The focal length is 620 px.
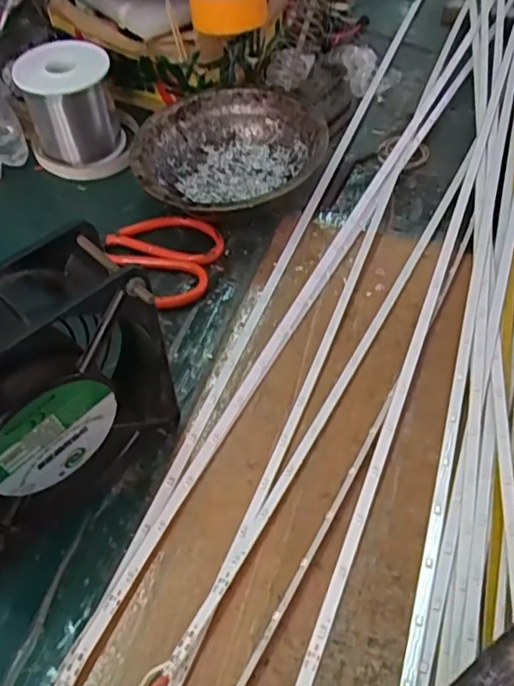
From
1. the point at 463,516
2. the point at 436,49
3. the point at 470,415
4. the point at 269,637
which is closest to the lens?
the point at 269,637

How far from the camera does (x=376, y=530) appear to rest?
28.1 cm

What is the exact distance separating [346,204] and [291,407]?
0.556 feet

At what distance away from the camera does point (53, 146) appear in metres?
0.453

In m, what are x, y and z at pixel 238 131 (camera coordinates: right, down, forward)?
(-0.014, -0.156, 0.456)

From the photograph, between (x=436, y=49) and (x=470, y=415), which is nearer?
(x=470, y=415)

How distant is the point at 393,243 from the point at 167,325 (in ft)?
0.507

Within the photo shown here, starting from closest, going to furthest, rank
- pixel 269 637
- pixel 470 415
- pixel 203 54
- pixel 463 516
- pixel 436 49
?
pixel 269 637 → pixel 463 516 → pixel 470 415 → pixel 203 54 → pixel 436 49

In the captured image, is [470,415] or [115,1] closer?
[470,415]

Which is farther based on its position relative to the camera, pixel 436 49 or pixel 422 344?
pixel 436 49

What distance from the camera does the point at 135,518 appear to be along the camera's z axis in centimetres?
29.2

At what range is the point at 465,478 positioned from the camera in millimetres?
293

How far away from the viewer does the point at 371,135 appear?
1.563ft

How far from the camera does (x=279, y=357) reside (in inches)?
13.48

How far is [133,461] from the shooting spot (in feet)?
1.014

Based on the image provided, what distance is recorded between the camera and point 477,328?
1.135ft

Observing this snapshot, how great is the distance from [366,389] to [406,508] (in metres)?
0.068

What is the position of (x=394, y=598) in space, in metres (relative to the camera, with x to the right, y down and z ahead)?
(0.059, 0.109, 0.264)

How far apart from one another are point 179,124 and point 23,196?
12.5 cm

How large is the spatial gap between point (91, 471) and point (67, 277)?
0.360ft

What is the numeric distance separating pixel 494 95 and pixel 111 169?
29.3 centimetres

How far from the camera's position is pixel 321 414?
31.9 centimetres

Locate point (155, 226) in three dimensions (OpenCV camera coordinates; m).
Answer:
(-0.068, -0.078, 0.413)
